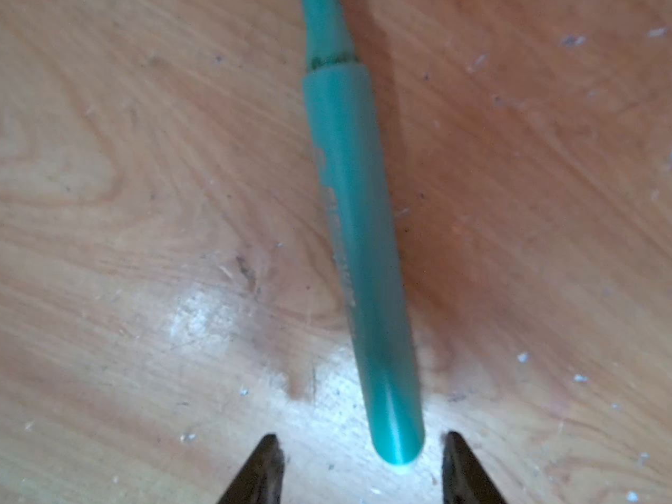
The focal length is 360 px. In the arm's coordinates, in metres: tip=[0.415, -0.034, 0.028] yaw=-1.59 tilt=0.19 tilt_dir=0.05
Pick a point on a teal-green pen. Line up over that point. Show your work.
Teal-green pen: at (338, 83)
Where the gripper would land: (352, 412)
Error right in the picture ≈ -0.003 m
Error up in the picture ≈ 0.086 m
Picture right, in the arm's axes = (cos(yaw), sin(yaw)) = (cos(-1.59), sin(-1.59)) = (-0.019, -1.000)
Picture up, in the arm's axes = (-sin(yaw), cos(yaw)) = (1.000, -0.019)
Move = error right · picture right + error up · picture up = -0.003 · (-0.019, -1.000) + 0.086 · (1.000, -0.019) = (0.086, 0.001) m
Goal = tip + move = (0.415, -0.034) + (0.086, 0.001) = (0.501, -0.033) m
Length of the move = √(0.086² + 0.001²) = 0.086 m
Lined up before moving (within 0.02 m)? 0.086 ≥ 0.02, so no
